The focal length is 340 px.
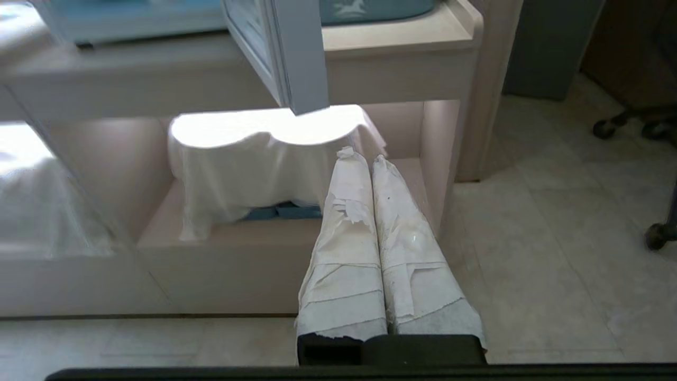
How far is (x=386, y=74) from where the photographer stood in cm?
58.7

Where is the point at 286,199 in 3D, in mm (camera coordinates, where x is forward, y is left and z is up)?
(928, 145, -18)

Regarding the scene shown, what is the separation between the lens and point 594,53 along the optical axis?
2166 mm

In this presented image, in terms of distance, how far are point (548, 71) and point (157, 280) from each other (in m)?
2.26

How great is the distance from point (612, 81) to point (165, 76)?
2465mm

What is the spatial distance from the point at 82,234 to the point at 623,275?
1746 mm

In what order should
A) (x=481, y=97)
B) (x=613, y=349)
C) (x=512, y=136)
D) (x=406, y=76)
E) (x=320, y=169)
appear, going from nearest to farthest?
1. (x=406, y=76)
2. (x=320, y=169)
3. (x=613, y=349)
4. (x=481, y=97)
5. (x=512, y=136)

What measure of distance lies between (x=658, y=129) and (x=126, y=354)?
2511mm

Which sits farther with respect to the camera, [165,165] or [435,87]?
[165,165]

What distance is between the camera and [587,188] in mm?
1515

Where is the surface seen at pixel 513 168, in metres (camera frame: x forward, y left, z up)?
(1.636, -0.826, 0.115)

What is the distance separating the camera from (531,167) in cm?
163.6

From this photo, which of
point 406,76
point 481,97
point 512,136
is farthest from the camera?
point 512,136

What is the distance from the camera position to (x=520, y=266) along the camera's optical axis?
1.26 metres

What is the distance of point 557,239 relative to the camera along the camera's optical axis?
4.379 ft

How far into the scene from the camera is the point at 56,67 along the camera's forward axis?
1.973 ft

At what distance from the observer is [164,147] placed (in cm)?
108.9

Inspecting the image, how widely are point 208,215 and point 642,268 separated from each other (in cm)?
149.7

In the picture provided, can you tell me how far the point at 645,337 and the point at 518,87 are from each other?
153.1cm

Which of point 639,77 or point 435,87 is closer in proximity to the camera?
point 435,87

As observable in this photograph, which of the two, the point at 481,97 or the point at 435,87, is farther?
the point at 481,97

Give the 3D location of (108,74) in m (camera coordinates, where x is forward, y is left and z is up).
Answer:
(0.594, 0.404, 0.205)

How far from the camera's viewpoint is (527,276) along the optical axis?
1.24m
